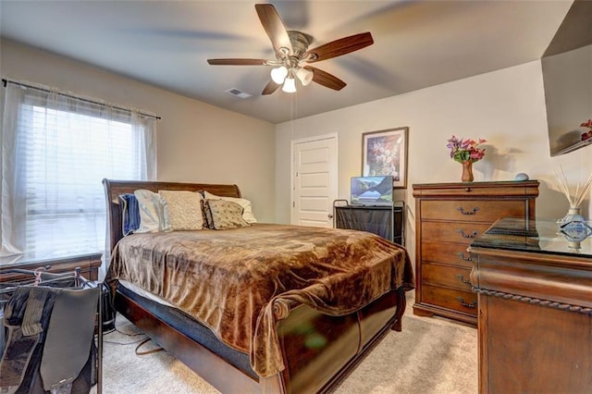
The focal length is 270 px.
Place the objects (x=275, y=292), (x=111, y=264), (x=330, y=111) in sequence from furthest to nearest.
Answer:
(x=330, y=111) → (x=111, y=264) → (x=275, y=292)

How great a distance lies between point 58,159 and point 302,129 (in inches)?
133

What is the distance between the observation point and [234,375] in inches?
55.8

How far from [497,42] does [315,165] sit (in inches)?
109

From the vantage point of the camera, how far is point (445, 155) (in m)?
3.30

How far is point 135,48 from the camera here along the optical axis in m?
2.51

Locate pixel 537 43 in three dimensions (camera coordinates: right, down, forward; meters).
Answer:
(2.18, -1.39, 2.40)

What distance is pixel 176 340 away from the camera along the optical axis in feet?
5.92

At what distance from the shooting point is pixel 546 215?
2.70 metres

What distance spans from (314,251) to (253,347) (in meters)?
0.70

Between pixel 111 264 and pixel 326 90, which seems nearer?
pixel 111 264

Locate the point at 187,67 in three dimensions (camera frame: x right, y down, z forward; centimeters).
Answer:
(-117, -140, 288)

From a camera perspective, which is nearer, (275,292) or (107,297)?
(275,292)

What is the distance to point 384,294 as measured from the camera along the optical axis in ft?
7.11

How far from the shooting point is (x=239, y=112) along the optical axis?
4410mm

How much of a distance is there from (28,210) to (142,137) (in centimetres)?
131

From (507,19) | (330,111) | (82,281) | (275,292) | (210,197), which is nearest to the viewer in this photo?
(275,292)

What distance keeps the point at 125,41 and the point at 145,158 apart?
1.31 meters

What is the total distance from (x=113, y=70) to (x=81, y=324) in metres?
2.79

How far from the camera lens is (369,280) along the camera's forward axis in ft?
6.23

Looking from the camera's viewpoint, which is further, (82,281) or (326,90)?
(326,90)

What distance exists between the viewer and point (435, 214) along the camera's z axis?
270 centimetres

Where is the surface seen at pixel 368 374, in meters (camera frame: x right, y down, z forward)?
(0.49, 1.20, 1.81)
